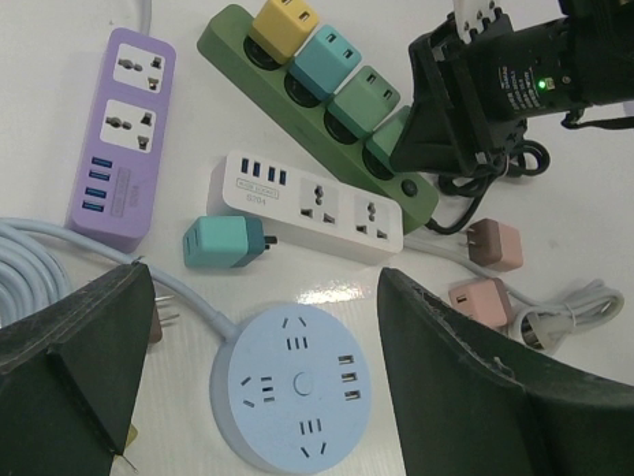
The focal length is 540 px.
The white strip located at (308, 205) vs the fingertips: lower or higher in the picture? higher
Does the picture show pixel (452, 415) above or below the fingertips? below
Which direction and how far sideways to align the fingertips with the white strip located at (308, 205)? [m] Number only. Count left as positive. -0.024
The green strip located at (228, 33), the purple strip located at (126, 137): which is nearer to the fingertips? purple strip
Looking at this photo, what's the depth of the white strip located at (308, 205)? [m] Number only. 0.403
